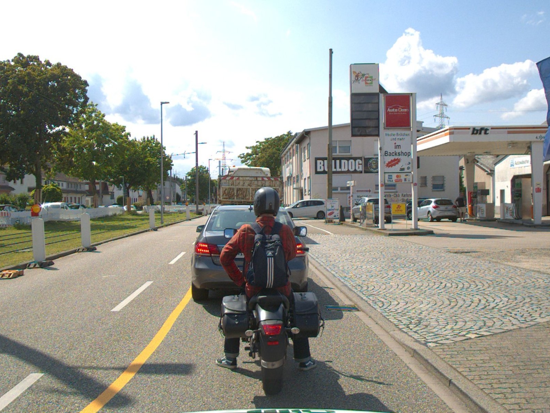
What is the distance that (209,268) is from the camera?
7.87 metres

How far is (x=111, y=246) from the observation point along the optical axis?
782 inches

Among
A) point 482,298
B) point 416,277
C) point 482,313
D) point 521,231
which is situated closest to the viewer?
point 482,313

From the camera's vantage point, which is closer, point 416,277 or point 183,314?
point 183,314

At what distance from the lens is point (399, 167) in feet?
84.9

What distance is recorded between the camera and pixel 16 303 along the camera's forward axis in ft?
29.0

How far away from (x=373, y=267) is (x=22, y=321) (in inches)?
303

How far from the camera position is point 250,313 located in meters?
4.41

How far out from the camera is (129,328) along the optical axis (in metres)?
6.70

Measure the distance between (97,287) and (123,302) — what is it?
82.1 inches

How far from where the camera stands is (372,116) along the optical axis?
25.7 meters

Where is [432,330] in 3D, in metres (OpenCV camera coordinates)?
(1.87, 1.40, 6.65)

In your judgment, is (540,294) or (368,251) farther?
(368,251)

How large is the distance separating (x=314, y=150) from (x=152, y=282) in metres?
40.0

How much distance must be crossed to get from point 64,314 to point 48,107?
33.7 meters

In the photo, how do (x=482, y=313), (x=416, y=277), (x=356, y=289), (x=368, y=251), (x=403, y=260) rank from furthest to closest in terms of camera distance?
(x=368, y=251)
(x=403, y=260)
(x=416, y=277)
(x=356, y=289)
(x=482, y=313)

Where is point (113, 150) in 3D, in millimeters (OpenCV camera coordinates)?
(-16904, -5555, 57567)

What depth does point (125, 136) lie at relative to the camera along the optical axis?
193ft

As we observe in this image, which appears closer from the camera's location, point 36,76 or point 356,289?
point 356,289

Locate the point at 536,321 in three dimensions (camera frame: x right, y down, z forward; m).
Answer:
(3.19, 1.34, 6.85)

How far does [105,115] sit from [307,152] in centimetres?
2386

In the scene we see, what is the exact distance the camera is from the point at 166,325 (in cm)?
702

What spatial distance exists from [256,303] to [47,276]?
8.89 metres
